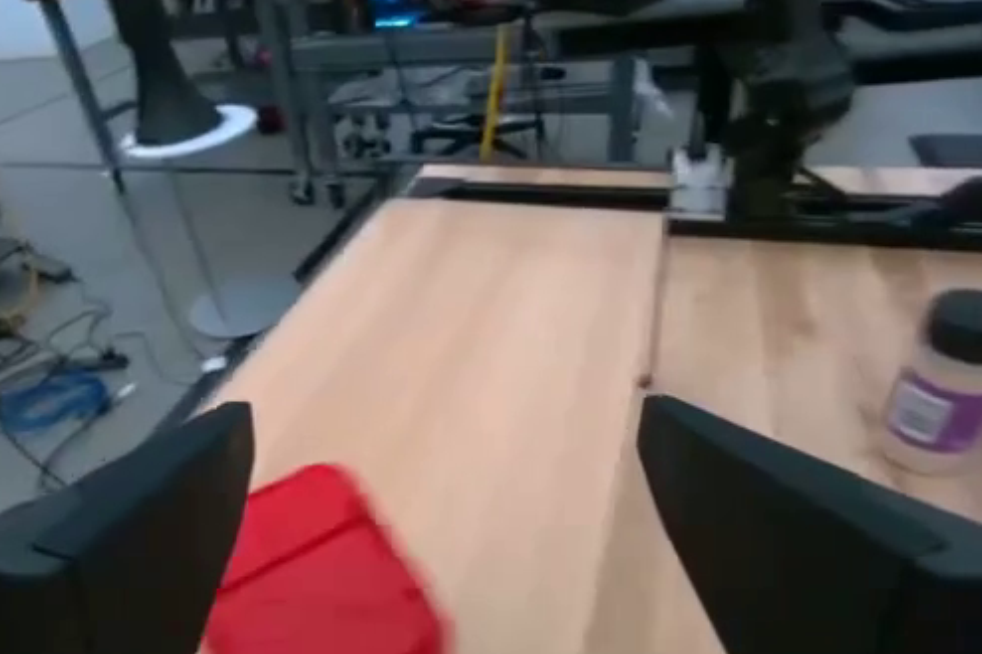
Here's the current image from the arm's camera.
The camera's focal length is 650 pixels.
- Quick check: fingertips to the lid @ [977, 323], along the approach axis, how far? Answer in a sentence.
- Depth-wise, along the approach, the lid @ [977, 323] lies in front of the fingers by 0.230 m.
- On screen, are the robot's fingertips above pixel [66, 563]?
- Yes.
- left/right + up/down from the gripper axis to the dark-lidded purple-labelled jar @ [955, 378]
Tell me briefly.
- Shift 0.305 m right and 0.101 m down.
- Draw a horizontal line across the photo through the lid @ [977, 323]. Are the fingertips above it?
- No.
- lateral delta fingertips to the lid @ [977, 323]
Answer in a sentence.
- To be in line with the lid @ [977, 323], the fingertips should slide 0.305 m right.
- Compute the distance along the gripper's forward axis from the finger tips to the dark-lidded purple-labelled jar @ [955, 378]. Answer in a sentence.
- Projected onto the approach axis, the distance from the fingertips to the dark-lidded purple-labelled jar @ [955, 378] comes to 0.231 m.
